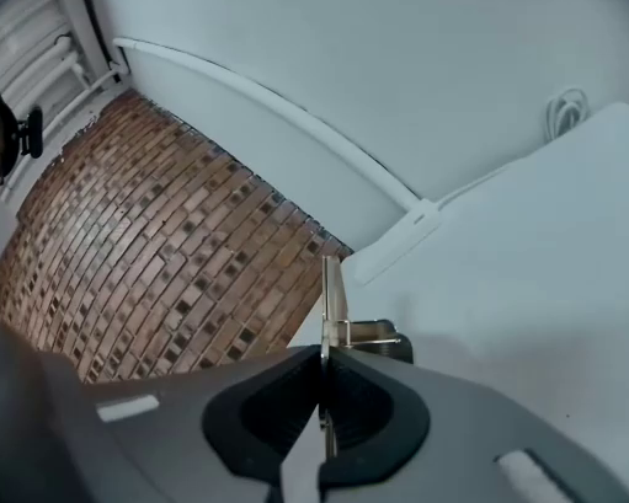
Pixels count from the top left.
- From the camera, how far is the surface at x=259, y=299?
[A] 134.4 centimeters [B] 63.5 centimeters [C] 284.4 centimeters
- B
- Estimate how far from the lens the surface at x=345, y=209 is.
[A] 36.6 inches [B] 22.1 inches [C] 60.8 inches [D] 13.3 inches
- B
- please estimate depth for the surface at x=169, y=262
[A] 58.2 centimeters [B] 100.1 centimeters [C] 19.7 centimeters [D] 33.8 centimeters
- A
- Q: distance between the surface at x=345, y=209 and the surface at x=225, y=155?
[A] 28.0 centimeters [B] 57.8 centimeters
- B
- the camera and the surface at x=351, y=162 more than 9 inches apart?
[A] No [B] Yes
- B
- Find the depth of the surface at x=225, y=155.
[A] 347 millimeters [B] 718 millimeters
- B
